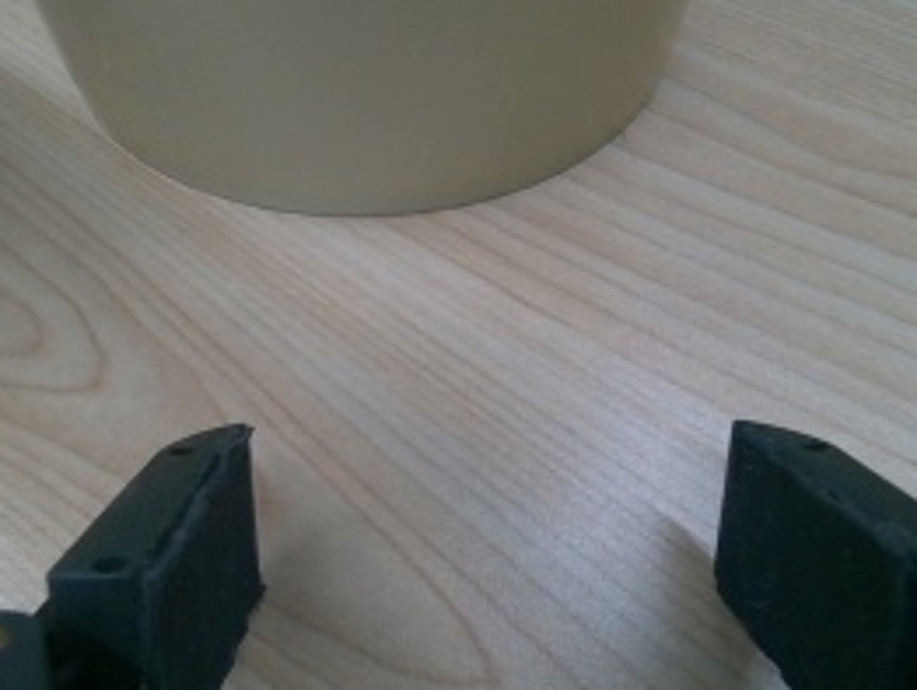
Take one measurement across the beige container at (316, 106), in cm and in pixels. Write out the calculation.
Real span ≈ 10.5 cm
Edges: (92, 106), (638, 106)
Span in pixels = 638 − 92 = 546 px
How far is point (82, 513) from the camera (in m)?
0.110
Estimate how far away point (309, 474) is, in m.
0.114
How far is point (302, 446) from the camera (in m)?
0.116
